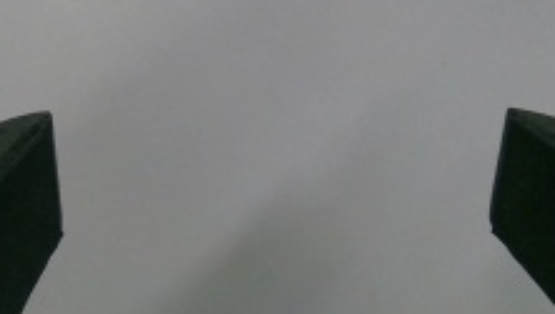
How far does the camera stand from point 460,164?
159mm

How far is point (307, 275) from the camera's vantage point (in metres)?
0.147

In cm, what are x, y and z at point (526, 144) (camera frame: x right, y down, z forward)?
(4.0, -0.2, 9.4)

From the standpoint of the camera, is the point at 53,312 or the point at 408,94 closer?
the point at 53,312

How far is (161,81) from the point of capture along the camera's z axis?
0.177 metres

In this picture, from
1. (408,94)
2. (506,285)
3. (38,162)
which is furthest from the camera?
(408,94)

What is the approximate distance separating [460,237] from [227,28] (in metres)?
0.098

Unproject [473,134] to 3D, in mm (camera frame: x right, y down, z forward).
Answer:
(55, -7, 163)

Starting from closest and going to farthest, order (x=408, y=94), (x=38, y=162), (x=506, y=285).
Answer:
(x=38, y=162) < (x=506, y=285) < (x=408, y=94)

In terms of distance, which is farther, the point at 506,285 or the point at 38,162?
the point at 506,285

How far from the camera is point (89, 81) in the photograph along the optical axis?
7.03 inches

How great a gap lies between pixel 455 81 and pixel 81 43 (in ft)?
0.413

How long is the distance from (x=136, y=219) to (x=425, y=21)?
4.40 inches

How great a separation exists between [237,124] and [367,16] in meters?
0.059

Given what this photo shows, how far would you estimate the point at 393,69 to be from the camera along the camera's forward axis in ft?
0.571

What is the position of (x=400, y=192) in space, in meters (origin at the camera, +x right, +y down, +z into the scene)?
(0.033, 0.009, 0.156)

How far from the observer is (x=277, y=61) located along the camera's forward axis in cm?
17.8

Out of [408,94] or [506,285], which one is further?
[408,94]

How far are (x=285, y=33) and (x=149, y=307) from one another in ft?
0.317

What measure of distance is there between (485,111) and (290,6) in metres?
0.072

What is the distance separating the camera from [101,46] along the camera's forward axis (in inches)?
7.29

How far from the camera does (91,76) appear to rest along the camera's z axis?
7.07 inches

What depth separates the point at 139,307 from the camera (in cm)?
14.5
